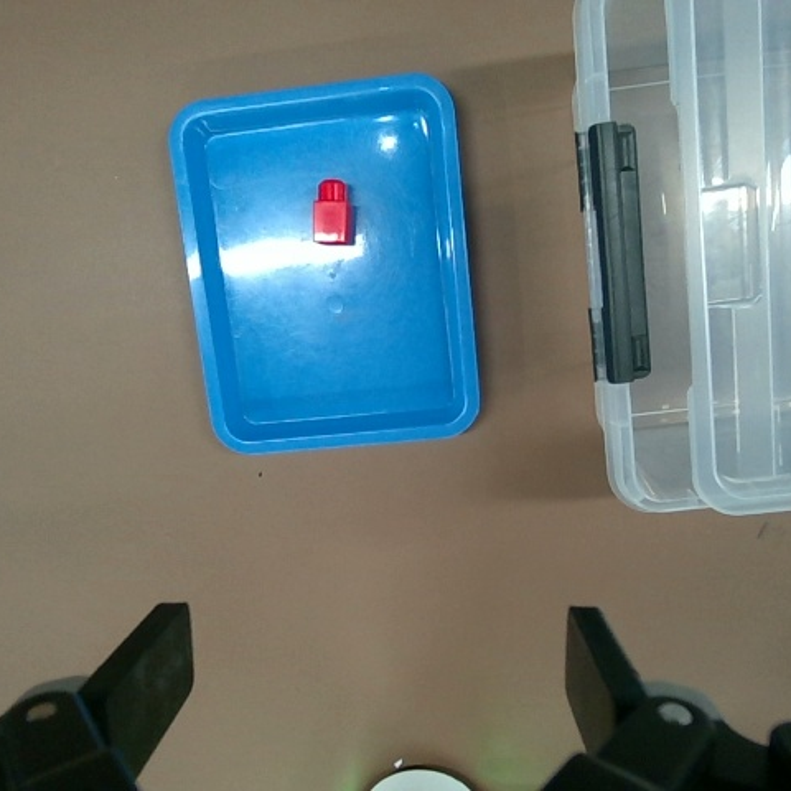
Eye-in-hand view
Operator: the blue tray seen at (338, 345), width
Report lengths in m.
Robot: Around 0.263 metres across.
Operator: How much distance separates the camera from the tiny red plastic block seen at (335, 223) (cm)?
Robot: I'd estimate 58.9 centimetres.
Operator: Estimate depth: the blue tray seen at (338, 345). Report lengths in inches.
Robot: Close to 25.0 inches.
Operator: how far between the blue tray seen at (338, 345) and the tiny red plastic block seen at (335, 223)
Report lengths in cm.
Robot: 11.8 centimetres
